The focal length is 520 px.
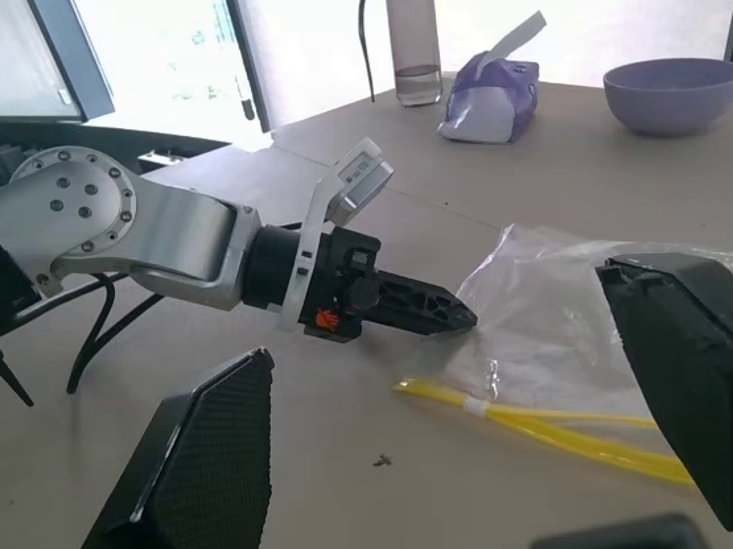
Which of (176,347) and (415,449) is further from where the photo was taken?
(176,347)

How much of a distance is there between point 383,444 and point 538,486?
75 mm

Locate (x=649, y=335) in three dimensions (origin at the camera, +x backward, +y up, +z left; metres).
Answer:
(-0.079, -0.010, -0.044)

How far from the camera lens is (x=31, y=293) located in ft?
0.873

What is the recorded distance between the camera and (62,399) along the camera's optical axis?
1.031 ft

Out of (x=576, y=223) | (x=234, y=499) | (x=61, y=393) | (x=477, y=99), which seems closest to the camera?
(x=234, y=499)

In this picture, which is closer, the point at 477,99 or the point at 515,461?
the point at 515,461

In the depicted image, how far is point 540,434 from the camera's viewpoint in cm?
25.6

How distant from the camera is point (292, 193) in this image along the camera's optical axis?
1.848 feet

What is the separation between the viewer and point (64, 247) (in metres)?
0.259

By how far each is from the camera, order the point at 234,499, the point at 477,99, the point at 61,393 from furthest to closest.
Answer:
the point at 477,99, the point at 61,393, the point at 234,499

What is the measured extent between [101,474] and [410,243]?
266 mm

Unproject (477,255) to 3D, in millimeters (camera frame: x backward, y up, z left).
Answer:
(-401, 15, -86)

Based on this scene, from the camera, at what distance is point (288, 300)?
0.954 ft

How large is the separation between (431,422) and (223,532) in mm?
203

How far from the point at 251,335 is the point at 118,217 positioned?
121 millimetres

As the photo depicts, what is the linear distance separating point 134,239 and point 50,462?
12.9 centimetres

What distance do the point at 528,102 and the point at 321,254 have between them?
0.418 m

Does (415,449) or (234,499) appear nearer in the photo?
(234,499)

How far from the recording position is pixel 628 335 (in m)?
0.088

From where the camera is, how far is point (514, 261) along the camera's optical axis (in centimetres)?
39.0

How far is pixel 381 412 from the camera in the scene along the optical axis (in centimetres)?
27.2

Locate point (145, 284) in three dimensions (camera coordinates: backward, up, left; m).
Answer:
(-0.286, -0.006, 0.119)
